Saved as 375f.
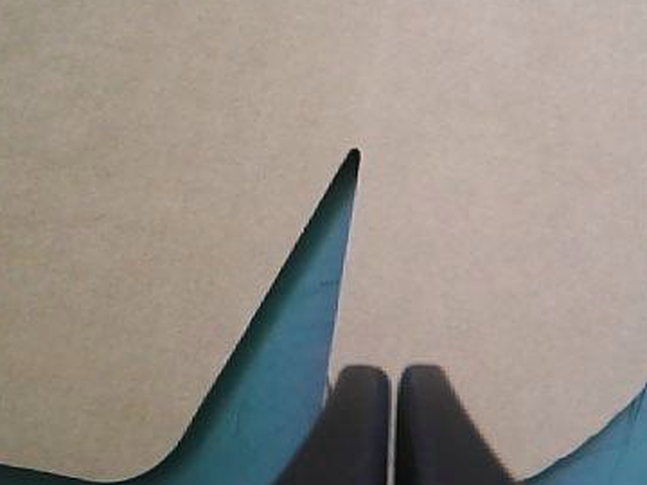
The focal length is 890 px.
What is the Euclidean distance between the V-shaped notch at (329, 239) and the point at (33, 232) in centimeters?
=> 8.1cm.
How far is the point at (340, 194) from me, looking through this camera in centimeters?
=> 24.4cm.
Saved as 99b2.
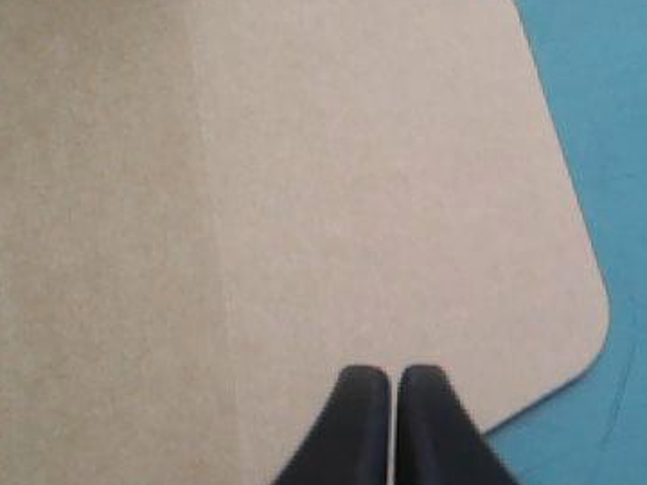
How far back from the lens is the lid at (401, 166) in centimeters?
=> 24.5cm.
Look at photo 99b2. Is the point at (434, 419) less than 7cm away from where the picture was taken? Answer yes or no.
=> No.
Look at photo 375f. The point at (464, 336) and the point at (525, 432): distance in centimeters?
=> 2.7cm.
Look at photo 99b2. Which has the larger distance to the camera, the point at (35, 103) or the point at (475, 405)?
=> The point at (35, 103).
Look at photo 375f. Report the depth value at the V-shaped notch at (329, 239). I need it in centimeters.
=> 24.1cm.
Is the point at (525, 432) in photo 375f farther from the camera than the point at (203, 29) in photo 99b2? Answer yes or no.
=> No.
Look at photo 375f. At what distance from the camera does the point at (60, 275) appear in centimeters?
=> 24.5cm.
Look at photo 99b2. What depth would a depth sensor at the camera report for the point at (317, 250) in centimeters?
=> 24.0cm.
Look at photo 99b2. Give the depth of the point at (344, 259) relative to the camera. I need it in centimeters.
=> 23.8cm.
